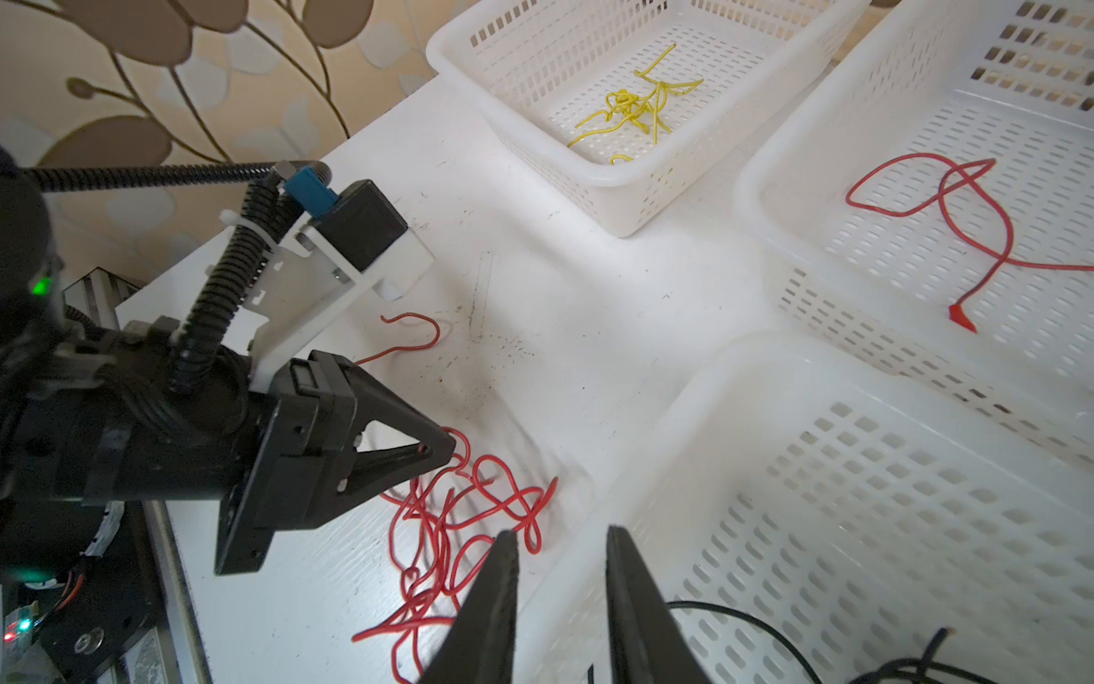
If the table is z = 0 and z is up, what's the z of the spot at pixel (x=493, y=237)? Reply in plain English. Its height is 0.000 m.
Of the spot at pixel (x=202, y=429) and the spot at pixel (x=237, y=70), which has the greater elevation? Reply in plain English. The spot at pixel (x=202, y=429) is higher.
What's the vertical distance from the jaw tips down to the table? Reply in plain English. The drop is 0.166 m.
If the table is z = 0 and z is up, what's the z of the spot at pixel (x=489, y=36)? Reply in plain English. It's 0.088 m up.
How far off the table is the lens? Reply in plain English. It's 0.271 m up.
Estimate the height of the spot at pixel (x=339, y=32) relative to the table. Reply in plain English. It's 0.064 m up.
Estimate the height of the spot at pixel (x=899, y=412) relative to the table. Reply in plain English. Its height is 0.102 m.
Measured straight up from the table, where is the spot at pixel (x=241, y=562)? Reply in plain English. It's 0.135 m up.
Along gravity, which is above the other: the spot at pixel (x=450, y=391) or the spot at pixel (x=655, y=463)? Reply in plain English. The spot at pixel (x=655, y=463) is higher.
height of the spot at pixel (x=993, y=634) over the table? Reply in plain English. It's 0.022 m up.
